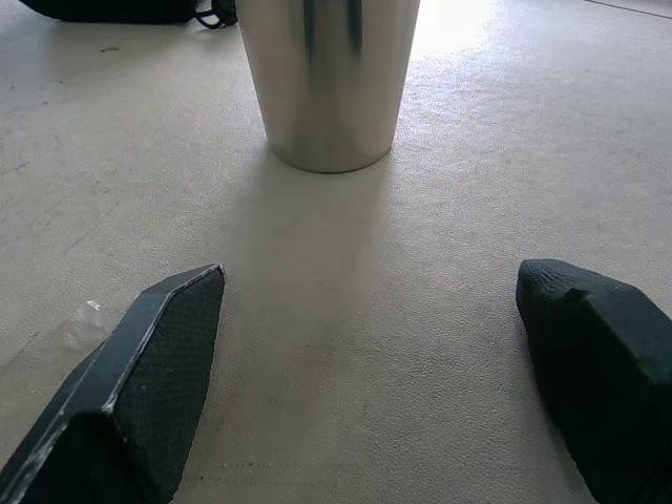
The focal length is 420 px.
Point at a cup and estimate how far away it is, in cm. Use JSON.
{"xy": [327, 79], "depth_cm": 11.3}
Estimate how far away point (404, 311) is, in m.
0.10
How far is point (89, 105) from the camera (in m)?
0.18
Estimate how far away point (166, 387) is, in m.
0.07
